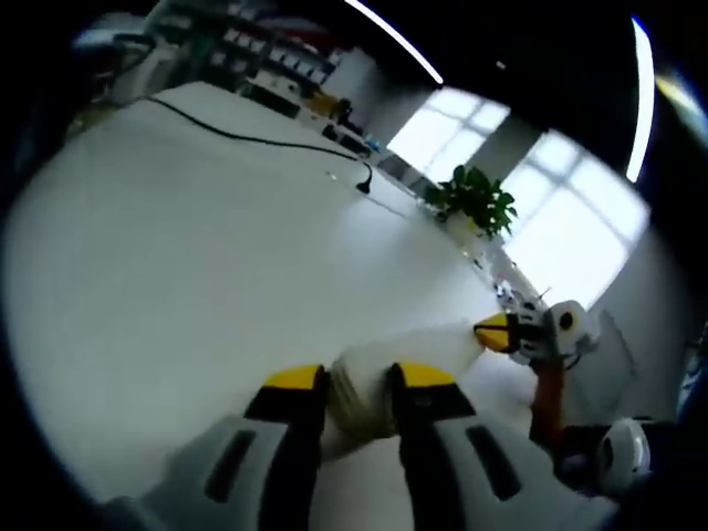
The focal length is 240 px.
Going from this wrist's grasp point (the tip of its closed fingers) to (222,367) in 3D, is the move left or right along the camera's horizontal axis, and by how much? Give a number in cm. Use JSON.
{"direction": "left", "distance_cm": 6.8}

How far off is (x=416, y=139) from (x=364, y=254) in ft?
13.063

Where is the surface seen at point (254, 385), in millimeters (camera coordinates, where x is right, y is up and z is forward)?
(-55, -64, 100)

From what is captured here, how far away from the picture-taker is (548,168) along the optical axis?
1.892m

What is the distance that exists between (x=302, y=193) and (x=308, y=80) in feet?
15.449

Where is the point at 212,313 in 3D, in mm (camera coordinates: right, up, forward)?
(-85, -30, 112)

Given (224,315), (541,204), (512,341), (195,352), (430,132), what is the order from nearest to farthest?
(195,352) → (224,315) → (512,341) → (541,204) → (430,132)

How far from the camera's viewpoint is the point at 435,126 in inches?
129.01

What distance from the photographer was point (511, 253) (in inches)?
85.68

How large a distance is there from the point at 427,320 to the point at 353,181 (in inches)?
16.28

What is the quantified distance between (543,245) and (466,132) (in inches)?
80.52

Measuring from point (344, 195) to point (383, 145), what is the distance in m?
4.250

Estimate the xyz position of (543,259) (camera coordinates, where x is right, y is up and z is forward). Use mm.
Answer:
(1931, 28, 1873)

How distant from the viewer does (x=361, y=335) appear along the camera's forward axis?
0.182 m

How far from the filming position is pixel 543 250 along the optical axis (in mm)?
1887

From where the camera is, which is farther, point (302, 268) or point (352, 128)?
point (352, 128)

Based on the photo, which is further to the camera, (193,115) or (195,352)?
(193,115)

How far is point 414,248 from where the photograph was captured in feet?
1.535

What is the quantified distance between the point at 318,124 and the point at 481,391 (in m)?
2.906

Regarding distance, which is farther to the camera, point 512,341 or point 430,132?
point 430,132

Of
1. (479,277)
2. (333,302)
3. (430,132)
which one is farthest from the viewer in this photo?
(430,132)

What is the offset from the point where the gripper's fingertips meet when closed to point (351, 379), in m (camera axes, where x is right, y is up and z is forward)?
(-0.002, -0.007, -0.021)

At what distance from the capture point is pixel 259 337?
12.3 centimetres

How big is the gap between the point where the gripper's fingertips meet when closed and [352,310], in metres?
0.075

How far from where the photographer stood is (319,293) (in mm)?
188

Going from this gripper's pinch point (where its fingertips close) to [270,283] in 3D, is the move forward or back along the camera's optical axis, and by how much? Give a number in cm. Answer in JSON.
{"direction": "forward", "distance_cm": 3.6}

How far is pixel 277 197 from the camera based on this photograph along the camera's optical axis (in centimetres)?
25.9
